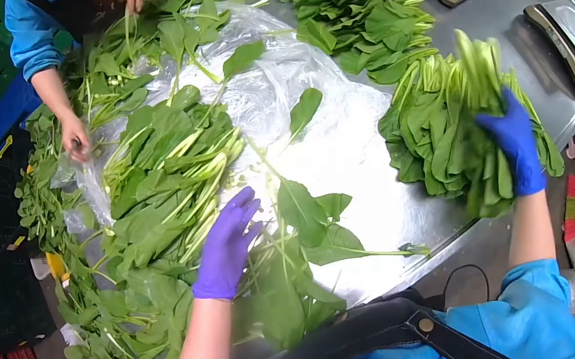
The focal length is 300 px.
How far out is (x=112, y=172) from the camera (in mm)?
579

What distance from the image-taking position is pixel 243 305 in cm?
56.0

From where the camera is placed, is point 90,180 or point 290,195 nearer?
point 290,195

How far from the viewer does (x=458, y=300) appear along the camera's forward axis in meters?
0.991

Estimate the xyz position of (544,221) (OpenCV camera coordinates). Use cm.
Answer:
(35.2, 4.3, 29.3)

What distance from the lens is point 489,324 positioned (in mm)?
190

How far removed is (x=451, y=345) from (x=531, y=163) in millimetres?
259

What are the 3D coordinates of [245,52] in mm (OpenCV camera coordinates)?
(-96, -301, 656)

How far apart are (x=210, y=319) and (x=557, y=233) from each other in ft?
4.937

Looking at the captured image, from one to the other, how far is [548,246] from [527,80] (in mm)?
531

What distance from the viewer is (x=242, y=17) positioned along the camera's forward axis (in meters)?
0.683

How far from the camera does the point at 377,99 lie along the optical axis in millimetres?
619

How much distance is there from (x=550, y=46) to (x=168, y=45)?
42.34 inches

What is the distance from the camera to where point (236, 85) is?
65.7 cm

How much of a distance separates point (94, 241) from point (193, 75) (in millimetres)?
469

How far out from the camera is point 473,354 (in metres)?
0.179

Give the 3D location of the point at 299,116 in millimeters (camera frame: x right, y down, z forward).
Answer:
(25, -129, 608)

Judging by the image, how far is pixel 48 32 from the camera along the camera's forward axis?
51.2 cm

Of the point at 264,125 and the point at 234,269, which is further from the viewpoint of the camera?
the point at 264,125

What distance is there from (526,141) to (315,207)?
386 millimetres

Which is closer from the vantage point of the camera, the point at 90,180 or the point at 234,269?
the point at 234,269

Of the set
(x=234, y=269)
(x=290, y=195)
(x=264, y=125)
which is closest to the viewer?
(x=234, y=269)

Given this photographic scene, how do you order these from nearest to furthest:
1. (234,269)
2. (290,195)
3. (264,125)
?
(234,269) < (290,195) < (264,125)
